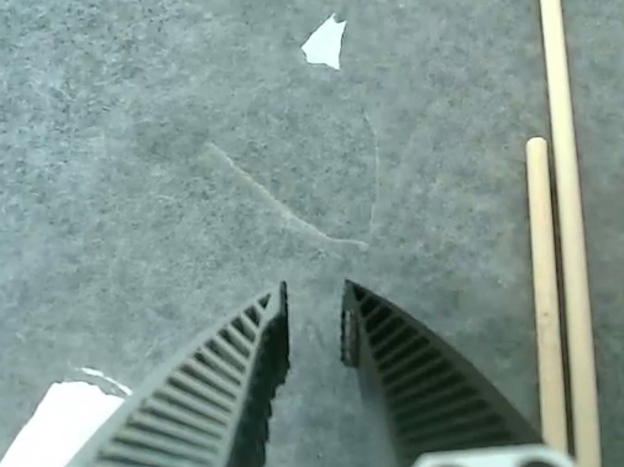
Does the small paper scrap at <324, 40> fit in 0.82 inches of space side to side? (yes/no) Yes
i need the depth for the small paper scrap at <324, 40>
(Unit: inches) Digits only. 7
